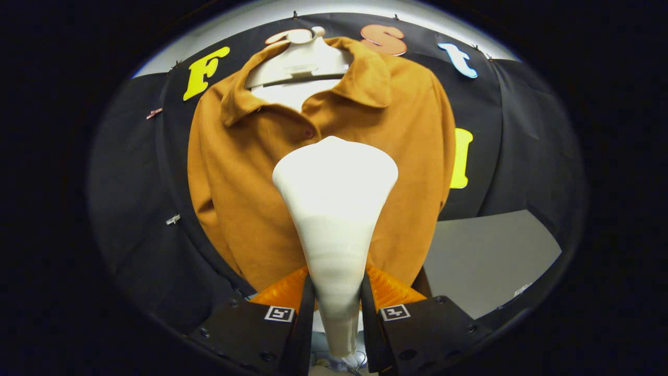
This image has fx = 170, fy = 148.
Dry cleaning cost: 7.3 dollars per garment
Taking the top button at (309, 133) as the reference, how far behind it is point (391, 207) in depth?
around 3.7 centimetres
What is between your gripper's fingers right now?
A smooth white object that flares out wide at its far end, like a garment steamer.
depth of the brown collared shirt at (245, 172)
around 19.1 centimetres
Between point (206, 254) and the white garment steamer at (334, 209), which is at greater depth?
point (206, 254)
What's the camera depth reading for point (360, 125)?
around 16.9 centimetres
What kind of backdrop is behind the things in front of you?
There is a dark cloth backdrop with colorful letters attached to it.
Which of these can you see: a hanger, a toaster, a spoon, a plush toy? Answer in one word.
Hanger
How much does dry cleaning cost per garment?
7.3 dollars
